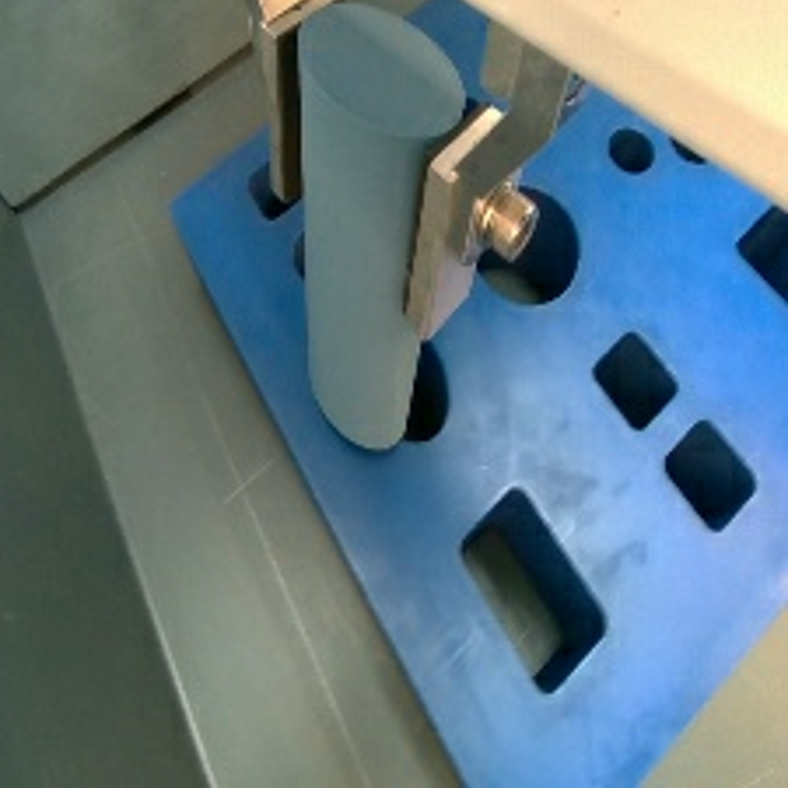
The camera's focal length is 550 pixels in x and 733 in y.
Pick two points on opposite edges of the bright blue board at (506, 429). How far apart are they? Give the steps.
Real size ≈ 17.5 cm
Opposite edges: (331, 520), (773, 291)
Size in the image = √((773 − 331)² + (520 − 291)²) = 498 px
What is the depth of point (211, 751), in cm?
21.5
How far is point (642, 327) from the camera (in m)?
0.202
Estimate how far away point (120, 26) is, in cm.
30.7
